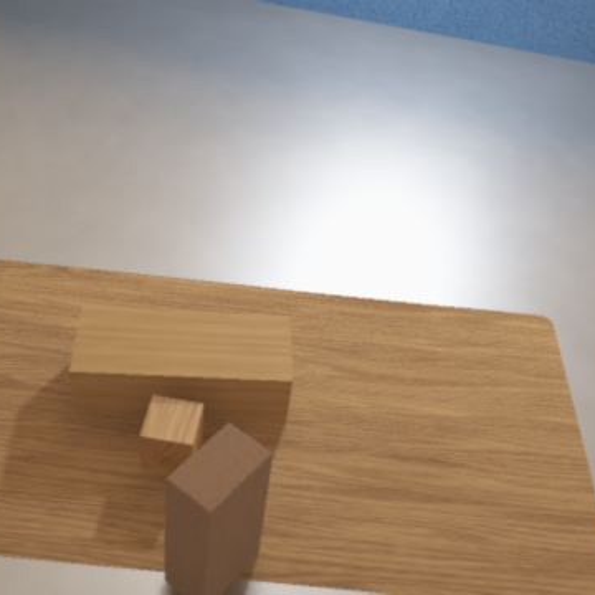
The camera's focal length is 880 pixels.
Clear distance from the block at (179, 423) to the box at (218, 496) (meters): 0.038
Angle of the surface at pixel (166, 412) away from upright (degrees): 90
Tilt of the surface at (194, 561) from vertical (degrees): 0
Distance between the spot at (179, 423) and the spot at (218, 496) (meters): 0.117
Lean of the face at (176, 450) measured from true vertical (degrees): 1
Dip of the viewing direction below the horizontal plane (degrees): 43
